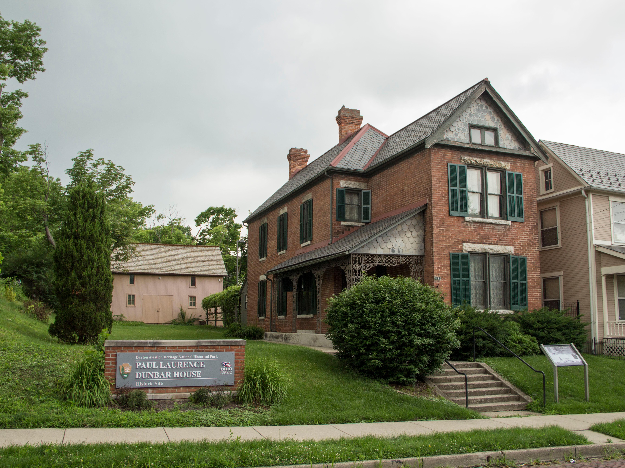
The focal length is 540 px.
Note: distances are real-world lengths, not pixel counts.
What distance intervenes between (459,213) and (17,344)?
12.8 meters

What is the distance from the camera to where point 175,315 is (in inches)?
1656

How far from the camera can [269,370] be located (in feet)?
33.9

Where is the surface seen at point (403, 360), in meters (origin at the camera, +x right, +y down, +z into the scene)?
(2.03, 2.82, 11.91)

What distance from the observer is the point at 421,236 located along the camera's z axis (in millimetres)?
17129

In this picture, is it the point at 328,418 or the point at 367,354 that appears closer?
the point at 328,418

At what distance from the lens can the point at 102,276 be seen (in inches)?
620

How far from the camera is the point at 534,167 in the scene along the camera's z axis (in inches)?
745

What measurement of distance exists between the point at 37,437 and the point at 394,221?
11739 mm

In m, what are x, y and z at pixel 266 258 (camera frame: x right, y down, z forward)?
(-2.41, 1.29, 28.12)

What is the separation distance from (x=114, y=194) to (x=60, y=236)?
17170mm

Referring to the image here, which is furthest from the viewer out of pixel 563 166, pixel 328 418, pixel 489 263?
pixel 563 166

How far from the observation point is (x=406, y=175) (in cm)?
1853

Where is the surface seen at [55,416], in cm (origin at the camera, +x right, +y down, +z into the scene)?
(-386, 275, 820)

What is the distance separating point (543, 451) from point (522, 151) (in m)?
13.0

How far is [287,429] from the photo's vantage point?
8.57 m

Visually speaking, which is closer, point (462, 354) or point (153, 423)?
point (153, 423)

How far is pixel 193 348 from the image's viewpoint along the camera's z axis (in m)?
10.2

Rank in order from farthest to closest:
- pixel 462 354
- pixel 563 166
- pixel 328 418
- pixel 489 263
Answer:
pixel 563 166 → pixel 489 263 → pixel 462 354 → pixel 328 418

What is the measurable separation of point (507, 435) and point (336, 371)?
4889 mm

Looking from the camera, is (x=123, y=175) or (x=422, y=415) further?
(x=123, y=175)

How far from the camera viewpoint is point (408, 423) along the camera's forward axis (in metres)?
9.47

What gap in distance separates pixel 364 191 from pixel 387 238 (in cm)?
453
